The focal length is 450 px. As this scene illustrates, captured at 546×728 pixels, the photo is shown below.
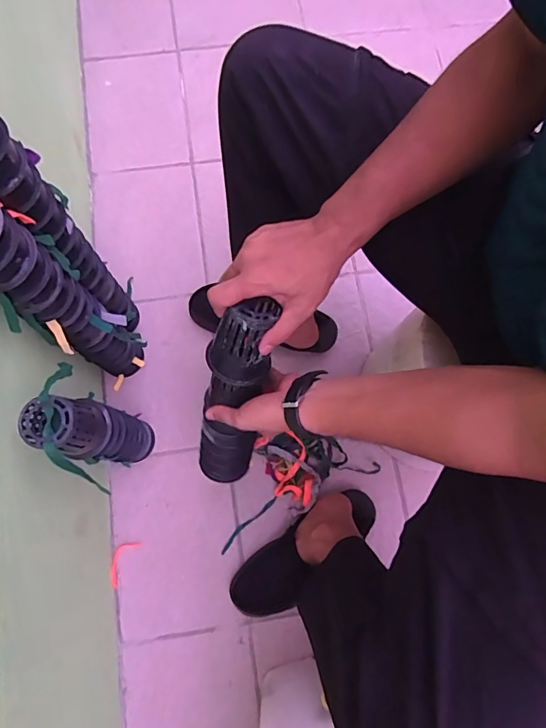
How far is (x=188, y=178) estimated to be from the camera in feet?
3.099

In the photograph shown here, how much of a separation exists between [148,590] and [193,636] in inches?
4.14

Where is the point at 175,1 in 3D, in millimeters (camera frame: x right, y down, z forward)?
(-223, -829, 1030)

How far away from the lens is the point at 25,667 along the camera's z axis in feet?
2.182

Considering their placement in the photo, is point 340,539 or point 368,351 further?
point 368,351

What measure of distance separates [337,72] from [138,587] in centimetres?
78.0

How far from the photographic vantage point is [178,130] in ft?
3.175

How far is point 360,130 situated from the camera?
454mm

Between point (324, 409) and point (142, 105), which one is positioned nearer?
point (324, 409)

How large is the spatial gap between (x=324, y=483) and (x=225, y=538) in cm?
19.7

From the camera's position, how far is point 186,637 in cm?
74.3

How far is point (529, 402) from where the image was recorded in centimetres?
31.4

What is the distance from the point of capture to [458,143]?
37.5 cm

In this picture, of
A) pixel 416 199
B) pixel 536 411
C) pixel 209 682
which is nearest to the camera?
pixel 536 411

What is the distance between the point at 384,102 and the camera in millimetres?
446

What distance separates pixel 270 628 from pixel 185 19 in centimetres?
126.7

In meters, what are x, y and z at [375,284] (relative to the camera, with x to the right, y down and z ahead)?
(0.199, -0.155, 0.879)

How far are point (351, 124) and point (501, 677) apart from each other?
1.620ft

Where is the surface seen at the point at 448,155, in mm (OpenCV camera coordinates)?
(148, -176, 380)

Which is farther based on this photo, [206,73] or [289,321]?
[206,73]

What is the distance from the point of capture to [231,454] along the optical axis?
0.615 m

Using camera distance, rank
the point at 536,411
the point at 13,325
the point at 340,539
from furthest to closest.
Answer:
the point at 340,539
the point at 13,325
the point at 536,411

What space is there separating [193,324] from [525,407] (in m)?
0.654
